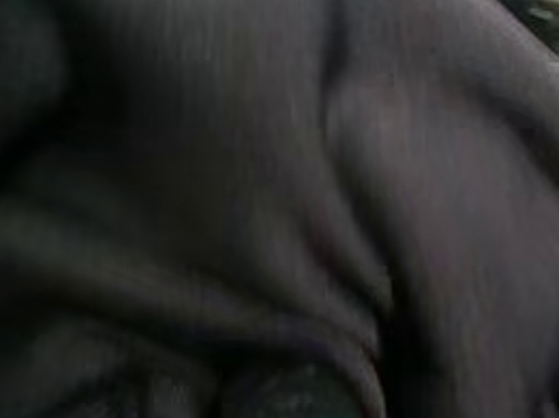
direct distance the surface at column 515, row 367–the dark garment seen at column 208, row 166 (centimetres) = 3.2
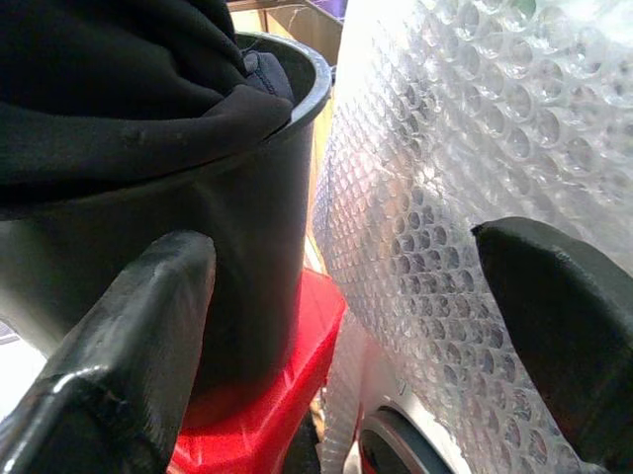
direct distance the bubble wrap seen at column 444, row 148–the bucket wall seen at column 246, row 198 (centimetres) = 10.9
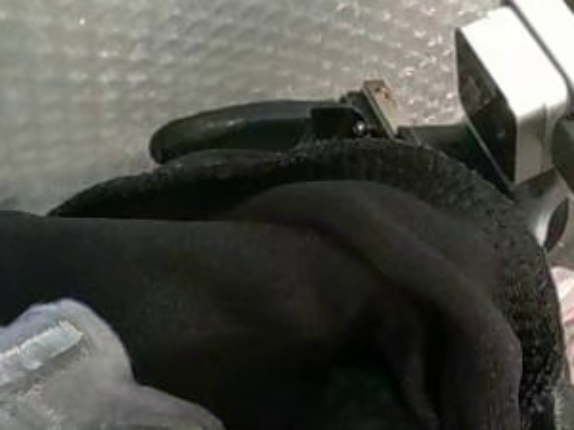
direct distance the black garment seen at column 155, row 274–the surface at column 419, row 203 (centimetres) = 3.0
